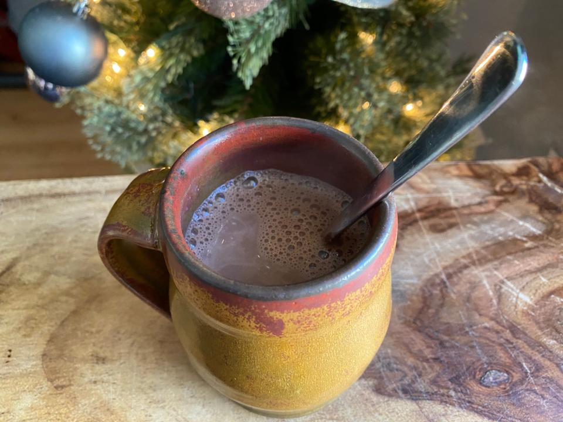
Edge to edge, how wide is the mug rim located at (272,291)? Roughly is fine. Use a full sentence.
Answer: The mug rim located at (272,291) has a width of 0.08 m.
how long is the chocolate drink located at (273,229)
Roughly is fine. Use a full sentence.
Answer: The longest side of the chocolate drink located at (273,229) is approximately 0.08 m.
